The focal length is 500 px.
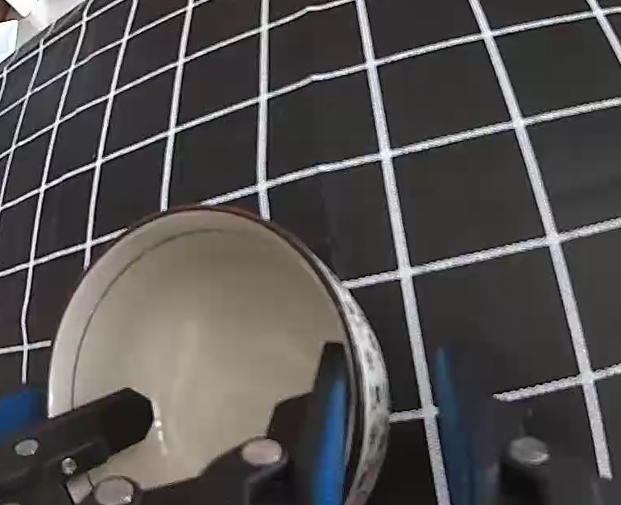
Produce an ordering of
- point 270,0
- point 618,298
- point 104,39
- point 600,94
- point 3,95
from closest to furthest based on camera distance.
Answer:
point 618,298
point 600,94
point 270,0
point 104,39
point 3,95

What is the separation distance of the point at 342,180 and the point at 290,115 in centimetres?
4.5

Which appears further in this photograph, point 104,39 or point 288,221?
point 104,39

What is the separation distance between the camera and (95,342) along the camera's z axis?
0.513ft

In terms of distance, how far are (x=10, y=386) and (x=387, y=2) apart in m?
0.291

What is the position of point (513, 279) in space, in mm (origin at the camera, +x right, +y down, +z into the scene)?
(68, 10, 156)

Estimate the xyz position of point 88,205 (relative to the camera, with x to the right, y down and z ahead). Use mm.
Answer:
(-124, -24, 252)

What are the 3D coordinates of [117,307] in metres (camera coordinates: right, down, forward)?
(-0.066, 0.019, 0.158)

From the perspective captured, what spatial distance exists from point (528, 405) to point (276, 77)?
18.0 cm

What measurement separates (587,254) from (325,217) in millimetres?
99

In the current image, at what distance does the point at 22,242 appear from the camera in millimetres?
270

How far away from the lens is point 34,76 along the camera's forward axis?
0.336m

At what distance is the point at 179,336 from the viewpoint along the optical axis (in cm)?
16.5

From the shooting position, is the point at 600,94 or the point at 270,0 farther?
the point at 270,0

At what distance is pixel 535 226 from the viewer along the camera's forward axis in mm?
159

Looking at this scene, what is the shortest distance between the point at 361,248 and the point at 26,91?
1.045 ft

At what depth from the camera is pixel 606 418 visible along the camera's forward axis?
130mm

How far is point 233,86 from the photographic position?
0.235 metres

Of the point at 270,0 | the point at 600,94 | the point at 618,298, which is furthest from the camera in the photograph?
the point at 270,0

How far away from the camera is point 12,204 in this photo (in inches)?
11.37

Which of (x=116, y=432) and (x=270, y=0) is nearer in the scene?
(x=116, y=432)

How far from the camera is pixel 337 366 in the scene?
0.363 feet

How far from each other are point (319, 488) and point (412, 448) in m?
0.085
